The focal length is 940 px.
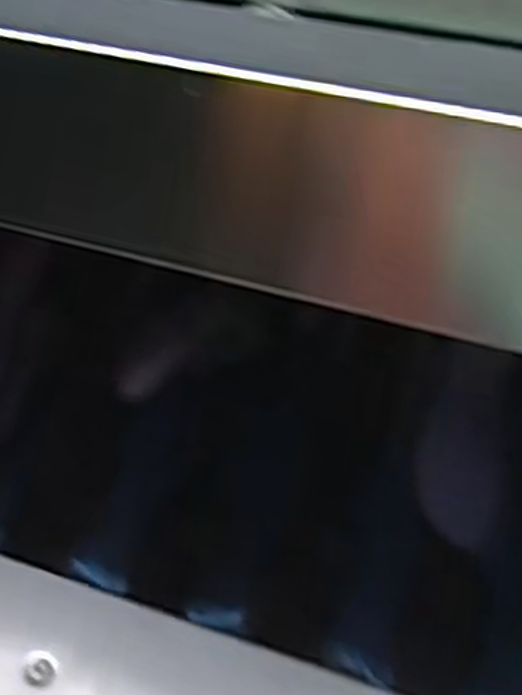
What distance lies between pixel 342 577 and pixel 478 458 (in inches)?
5.29

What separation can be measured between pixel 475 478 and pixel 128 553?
0.888 feet

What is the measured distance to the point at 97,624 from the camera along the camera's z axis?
24.67 inches

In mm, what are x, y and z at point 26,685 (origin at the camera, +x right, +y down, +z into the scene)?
(-146, 208, 591)

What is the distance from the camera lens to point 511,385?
0.726 meters

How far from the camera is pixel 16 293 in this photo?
79.0 centimetres

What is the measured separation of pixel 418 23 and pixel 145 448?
0.491m

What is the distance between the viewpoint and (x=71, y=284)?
0.802 meters

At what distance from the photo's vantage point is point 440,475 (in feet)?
2.422

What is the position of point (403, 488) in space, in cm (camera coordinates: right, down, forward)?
(10.6, 10.5, 74.7)

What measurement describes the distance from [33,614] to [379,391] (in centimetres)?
31.2

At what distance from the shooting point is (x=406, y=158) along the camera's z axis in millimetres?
582

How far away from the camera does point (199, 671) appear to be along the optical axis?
608 millimetres

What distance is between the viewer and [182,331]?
773mm

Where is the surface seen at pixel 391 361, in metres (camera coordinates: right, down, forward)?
(0.101, 0.009, 0.759)

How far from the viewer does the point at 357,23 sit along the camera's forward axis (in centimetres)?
33.9

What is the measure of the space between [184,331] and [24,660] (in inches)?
11.16
